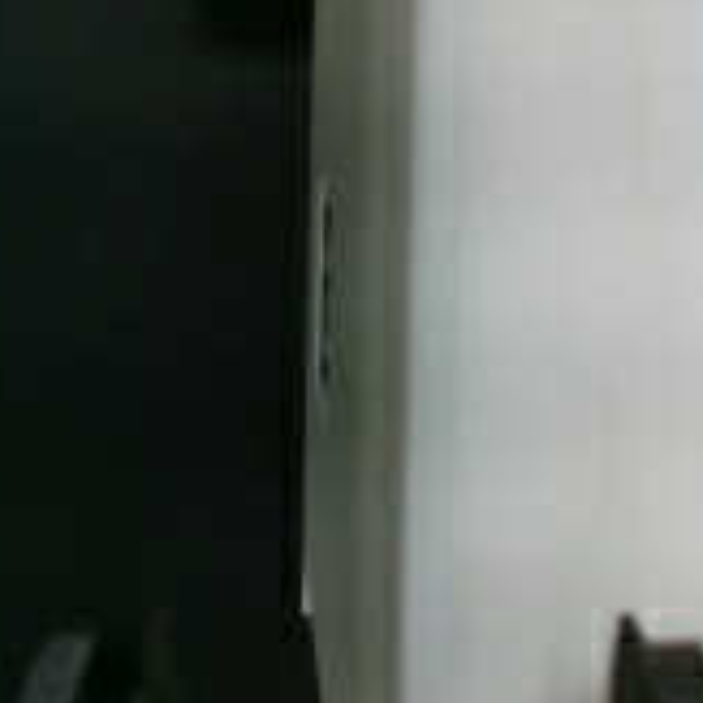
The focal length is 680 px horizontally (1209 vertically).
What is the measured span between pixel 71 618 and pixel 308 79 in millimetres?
98

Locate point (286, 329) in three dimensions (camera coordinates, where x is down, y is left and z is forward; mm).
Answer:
(-3, 17, 177)

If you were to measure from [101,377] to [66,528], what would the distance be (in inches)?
0.91

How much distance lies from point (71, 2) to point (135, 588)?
0.084 m

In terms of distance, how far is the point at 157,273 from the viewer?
17.2 cm

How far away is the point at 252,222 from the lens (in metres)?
0.174

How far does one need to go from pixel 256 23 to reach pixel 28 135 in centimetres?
5.8

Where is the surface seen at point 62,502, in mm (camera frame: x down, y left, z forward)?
(21, 72, 172)

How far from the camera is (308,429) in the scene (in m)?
0.178

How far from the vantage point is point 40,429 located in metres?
0.171

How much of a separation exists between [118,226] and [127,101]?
1.8 cm

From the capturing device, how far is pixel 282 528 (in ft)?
0.589

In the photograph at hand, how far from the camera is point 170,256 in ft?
0.565

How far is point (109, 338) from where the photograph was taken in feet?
0.563

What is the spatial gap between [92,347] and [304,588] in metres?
0.064

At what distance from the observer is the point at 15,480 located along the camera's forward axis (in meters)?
0.171

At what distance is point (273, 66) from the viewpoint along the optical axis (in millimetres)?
173

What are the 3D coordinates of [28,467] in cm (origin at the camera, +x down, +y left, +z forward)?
(1.6, 8.0, 17.1)
